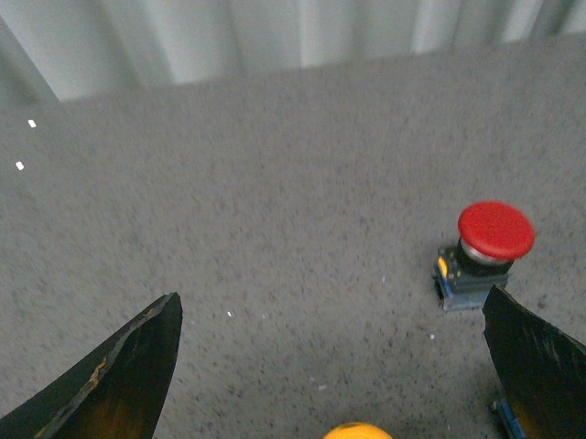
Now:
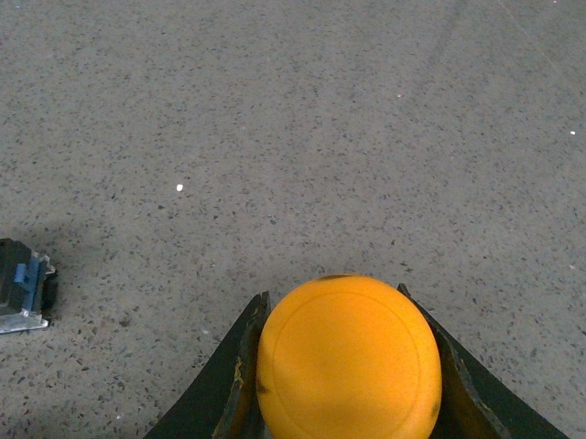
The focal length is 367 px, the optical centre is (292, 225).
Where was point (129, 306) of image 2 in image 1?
[536, 294]
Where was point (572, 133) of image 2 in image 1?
out of view
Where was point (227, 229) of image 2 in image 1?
[581, 242]
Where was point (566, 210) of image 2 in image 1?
out of view
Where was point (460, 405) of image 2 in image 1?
on the gripper
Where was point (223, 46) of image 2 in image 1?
[502, 108]
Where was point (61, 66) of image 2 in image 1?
[394, 132]
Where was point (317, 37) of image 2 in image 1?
[575, 94]
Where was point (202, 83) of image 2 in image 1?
[503, 137]
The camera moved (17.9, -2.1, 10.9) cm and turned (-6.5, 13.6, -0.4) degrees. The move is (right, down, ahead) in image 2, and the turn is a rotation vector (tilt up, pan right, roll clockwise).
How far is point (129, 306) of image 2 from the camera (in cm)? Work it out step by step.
Match in image 1: (536, 294)
Lens distortion: small
With the camera's turn undone = (536, 294) rotated by (6.5, -13.6, 0.4) degrees = (423, 247)
Shift in x = 423 - 129 = 294 px
Pixels from centre = 423 - 292 = 131 px
Depth = (focal length * move right - pixels from centre * move ahead) / shift = (367 * 17.9 - 131 * 10.9) / 294 = (6569.3 - 1427.9) / 294 = 5141.4 / 294 = 17.5 cm
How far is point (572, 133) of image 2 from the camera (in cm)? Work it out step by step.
Match in image 1: out of view, so can't triangulate
Estimated depth ≈ 27.6 cm
